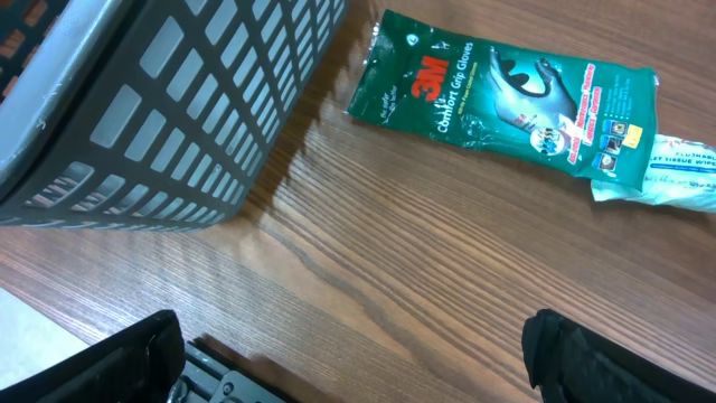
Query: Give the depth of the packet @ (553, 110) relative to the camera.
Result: About 14.6 in.
